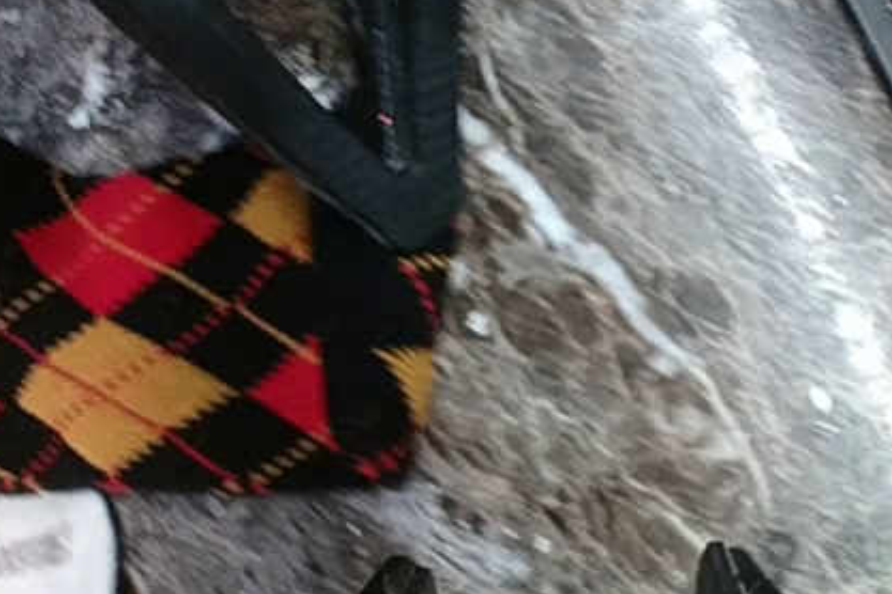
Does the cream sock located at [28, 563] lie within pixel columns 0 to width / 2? Yes.
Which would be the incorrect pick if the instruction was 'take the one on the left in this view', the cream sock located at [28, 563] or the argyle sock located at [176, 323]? The argyle sock.
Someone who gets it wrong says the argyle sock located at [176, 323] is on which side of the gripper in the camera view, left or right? Right.
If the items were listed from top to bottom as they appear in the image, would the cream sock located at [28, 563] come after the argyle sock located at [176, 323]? Yes.
